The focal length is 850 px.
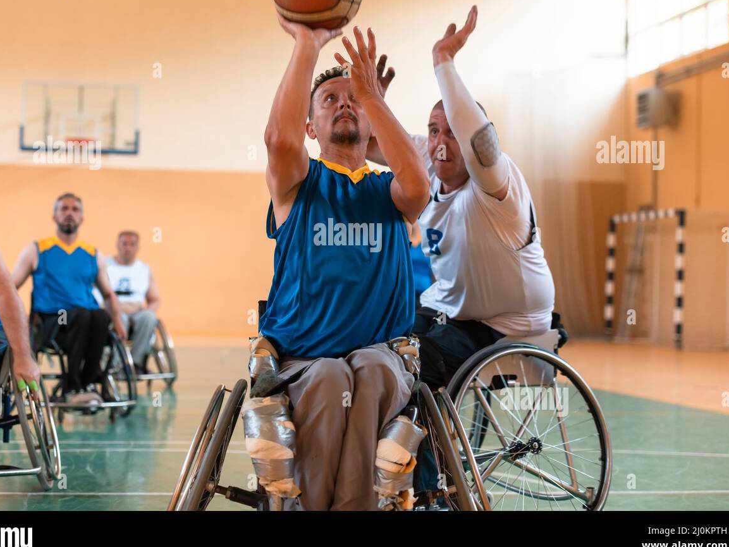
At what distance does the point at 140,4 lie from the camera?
1179 centimetres

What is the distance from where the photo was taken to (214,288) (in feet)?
41.0

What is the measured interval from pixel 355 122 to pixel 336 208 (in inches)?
9.1

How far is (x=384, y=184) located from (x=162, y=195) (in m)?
10.8

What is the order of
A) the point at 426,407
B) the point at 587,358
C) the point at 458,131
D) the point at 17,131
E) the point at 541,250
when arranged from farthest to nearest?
the point at 17,131 → the point at 587,358 → the point at 541,250 → the point at 458,131 → the point at 426,407

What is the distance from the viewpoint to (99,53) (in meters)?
11.8

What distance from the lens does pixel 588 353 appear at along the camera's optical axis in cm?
973

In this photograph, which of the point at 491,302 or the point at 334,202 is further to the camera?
the point at 491,302

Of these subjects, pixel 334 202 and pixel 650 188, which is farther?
pixel 650 188

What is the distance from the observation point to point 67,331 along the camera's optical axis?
4.61 m

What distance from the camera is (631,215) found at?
1180 centimetres

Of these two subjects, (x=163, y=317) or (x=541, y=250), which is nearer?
(x=541, y=250)

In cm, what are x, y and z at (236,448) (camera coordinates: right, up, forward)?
(-60, -82, 398)

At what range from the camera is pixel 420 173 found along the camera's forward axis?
6.15 ft

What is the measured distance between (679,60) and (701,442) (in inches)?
321

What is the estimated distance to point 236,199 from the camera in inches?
492

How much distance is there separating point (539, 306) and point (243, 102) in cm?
980

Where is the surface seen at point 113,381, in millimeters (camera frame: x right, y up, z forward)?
(-1981, -848, 6702)

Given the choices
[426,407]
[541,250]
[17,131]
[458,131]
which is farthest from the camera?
[17,131]

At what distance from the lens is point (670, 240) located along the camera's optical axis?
11.1 metres

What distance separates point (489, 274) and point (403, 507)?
1015 mm

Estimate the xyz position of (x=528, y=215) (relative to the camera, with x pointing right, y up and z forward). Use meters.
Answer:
(0.48, 0.17, 2.52)

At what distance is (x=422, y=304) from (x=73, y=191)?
10.3 m
